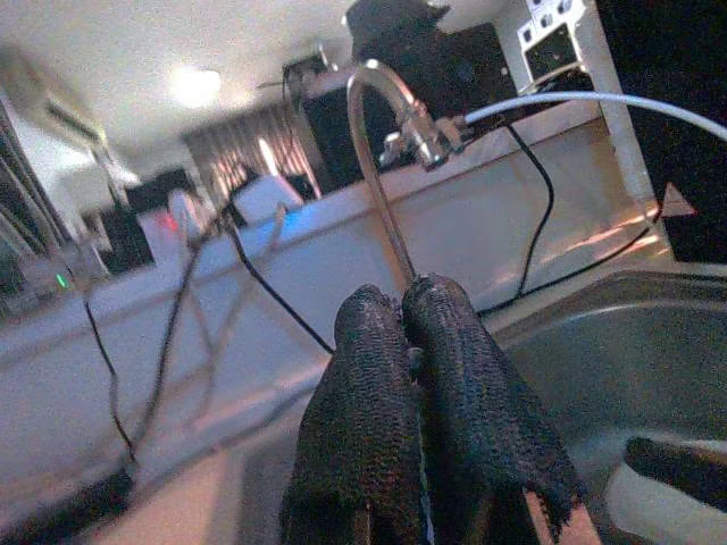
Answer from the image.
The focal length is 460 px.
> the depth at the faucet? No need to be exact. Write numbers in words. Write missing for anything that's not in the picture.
fifteen inches
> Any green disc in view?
no
